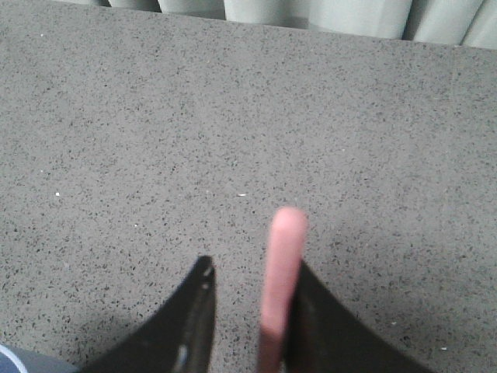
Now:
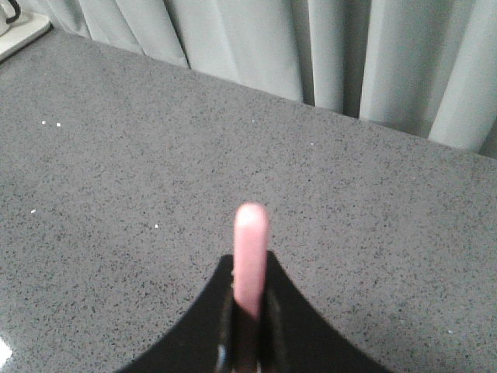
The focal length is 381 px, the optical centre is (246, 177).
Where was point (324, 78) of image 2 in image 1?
out of view
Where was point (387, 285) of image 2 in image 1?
[182, 168]
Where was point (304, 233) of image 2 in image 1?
[100, 140]
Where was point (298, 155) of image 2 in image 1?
[92, 62]
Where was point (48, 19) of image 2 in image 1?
out of view
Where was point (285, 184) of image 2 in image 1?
[79, 96]
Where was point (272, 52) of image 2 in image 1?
out of view
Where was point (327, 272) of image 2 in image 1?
[125, 171]
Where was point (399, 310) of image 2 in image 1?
[193, 187]
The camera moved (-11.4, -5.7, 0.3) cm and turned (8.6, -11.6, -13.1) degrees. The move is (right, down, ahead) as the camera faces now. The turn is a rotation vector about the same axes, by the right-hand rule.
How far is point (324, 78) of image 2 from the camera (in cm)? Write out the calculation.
In image 1: out of view, so can't triangulate
Depth ≈ 46.9 cm
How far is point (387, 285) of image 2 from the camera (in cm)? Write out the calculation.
In image 1: (182, 168)
Lens distortion: small
Without the rotation = (182, 168) rotated by (-8.6, 11.6, 13.1) degrees = (256, 219)
Disparity in x = 256 - 387 = -131 px
Pixels from centre = 256 - 246 = 10 px
Depth = (focal length × move right - pixels from centre × move ahead) / disparity = (381 × (-11.4) - 10 × 0.3) / (-131) = (-4343.4 - 3) / (-131) = -4346.4 / (-131) = 33.2 cm
